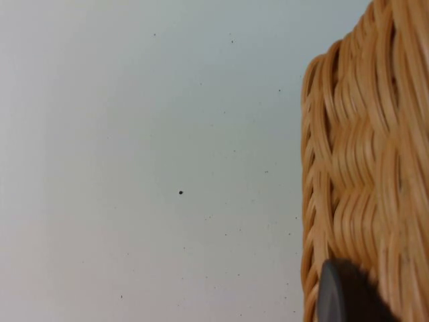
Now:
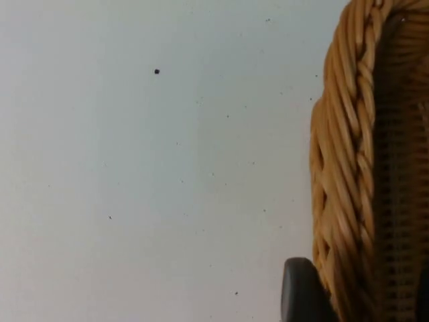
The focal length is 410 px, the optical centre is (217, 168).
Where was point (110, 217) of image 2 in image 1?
[119, 297]
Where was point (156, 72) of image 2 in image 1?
[180, 192]
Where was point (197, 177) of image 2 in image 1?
[192, 277]
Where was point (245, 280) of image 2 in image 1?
out of view
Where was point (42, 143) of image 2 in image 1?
[84, 229]
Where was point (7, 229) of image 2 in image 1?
[40, 290]
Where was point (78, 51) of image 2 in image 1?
[127, 166]
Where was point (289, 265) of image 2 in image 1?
on the gripper
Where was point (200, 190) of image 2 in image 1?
[193, 289]
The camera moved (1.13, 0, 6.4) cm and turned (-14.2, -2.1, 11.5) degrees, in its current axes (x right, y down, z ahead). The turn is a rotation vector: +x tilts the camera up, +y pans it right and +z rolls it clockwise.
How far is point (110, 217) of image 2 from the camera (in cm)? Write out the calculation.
Match in image 1: (119, 297)
Lens distortion: small
With the camera's turn undone = (119, 297) rotated by (14.2, 2.1, -11.5) degrees = (155, 206)
Disparity in x = 155 - 110 = 45 px
Pixels from centre = 155 - 217 = -62 px
Depth = (focal length × move right - pixels from centre × move ahead) / disparity = (410 × 1.13 - (-62) × 6.4) / 45 = (463.3 - (-396.8)) / 45 = 860.1 / 45 = 19.1 cm
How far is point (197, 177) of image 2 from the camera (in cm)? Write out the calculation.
Match in image 1: (192, 277)
Lens distortion: small
With the camera's turn undone = (192, 277) rotated by (14.2, 2.1, -11.5) degrees = (219, 175)
Disparity in x = 219 - 197 = 22 px
Pixels from centre = 219 - 217 = 2 px
Depth = (focal length × move right - pixels from centre × move ahead) / disparity = (410 × 1.13 - 2 × 6.4) / 22 = (463.3 - 12.8) / 22 = 450.5 / 22 = 20.5 cm
